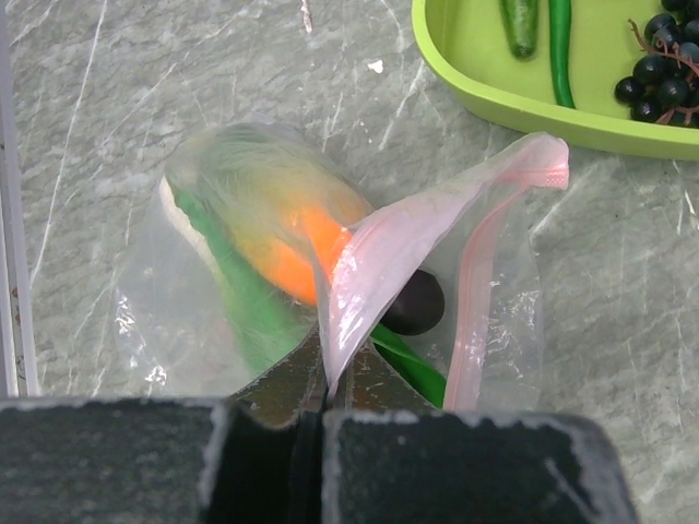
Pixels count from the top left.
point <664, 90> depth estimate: 29.2 cm
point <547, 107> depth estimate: 25.7 cm
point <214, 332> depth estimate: 32.9 cm
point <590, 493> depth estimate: 3.0 cm
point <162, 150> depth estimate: 39.3 cm
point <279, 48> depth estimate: 38.8 cm
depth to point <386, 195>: 34.9 cm
